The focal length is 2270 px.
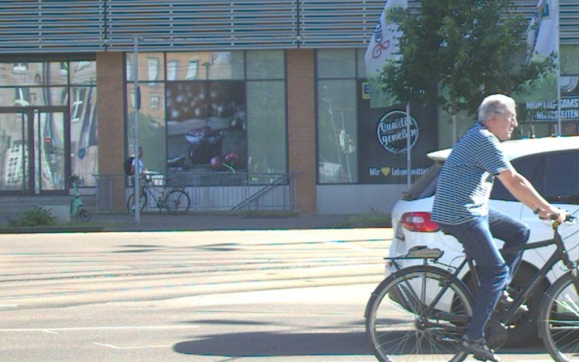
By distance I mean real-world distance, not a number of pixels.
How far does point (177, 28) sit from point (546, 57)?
1040 centimetres

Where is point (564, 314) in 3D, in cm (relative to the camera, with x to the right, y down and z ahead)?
(175, 85, 1436)

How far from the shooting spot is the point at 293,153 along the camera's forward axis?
63737 mm

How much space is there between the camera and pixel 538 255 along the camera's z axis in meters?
14.3

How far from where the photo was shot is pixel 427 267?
1438 centimetres

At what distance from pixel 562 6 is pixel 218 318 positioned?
4280 cm

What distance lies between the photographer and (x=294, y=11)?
62.9m

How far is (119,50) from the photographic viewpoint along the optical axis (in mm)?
63815

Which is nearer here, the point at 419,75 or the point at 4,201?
the point at 419,75

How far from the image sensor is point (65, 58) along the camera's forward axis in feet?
218

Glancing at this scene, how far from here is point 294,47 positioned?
63.5m

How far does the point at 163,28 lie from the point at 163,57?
0.97m

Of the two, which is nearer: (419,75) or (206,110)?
(419,75)

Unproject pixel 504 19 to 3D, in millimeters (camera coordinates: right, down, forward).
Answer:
(5166, -3849, 54323)

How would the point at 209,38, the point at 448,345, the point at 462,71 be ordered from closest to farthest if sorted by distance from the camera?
the point at 448,345 → the point at 462,71 → the point at 209,38

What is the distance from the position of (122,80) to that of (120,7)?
209 cm

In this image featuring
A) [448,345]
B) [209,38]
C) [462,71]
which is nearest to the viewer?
[448,345]

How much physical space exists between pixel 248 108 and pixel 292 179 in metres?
2.31

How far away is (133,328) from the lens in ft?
59.9

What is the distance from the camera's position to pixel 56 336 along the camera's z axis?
17.6 m

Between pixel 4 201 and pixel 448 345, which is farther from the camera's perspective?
pixel 4 201

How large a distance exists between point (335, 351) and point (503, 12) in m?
38.3

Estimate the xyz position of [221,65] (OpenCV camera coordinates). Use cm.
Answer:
(-192, -323, 6386)
